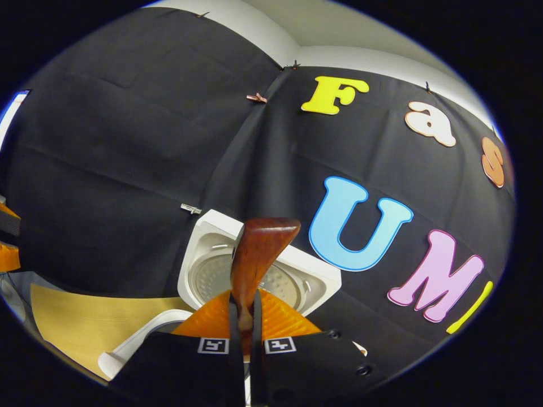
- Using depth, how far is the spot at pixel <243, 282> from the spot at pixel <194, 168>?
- 87.7cm
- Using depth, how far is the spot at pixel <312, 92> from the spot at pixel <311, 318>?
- 111.1cm
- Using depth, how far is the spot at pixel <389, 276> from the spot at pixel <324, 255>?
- 26.4cm
